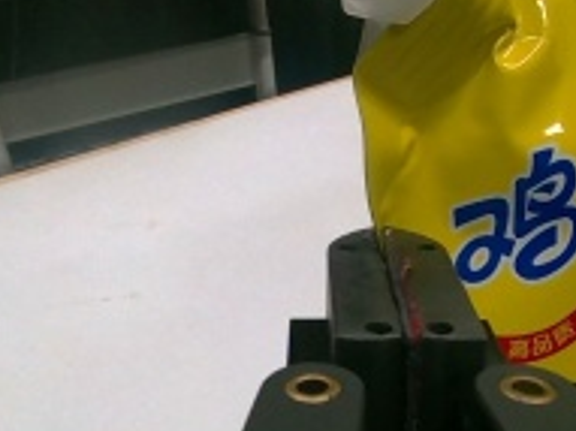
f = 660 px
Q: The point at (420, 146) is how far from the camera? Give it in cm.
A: 9.9
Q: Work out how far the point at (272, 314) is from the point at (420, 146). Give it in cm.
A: 21.6
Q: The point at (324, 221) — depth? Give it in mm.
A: 377
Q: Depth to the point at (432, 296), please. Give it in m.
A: 0.086
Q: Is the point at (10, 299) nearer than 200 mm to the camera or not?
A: no
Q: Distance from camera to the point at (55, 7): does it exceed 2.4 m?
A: no
